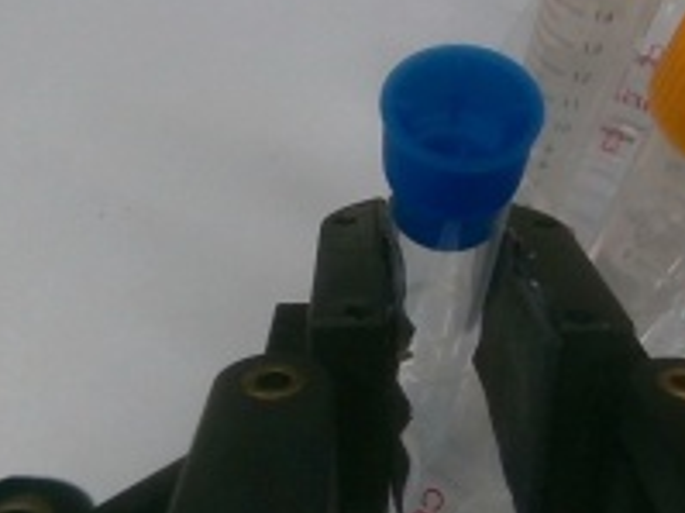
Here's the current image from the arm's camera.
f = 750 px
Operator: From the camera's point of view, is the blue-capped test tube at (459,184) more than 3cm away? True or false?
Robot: true
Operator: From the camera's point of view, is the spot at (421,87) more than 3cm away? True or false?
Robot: true
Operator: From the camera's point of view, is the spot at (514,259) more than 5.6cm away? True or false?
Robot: true
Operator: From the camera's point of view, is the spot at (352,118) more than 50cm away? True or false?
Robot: false
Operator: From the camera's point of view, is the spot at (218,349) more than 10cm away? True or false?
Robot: true
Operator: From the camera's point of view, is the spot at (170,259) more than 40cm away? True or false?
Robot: false
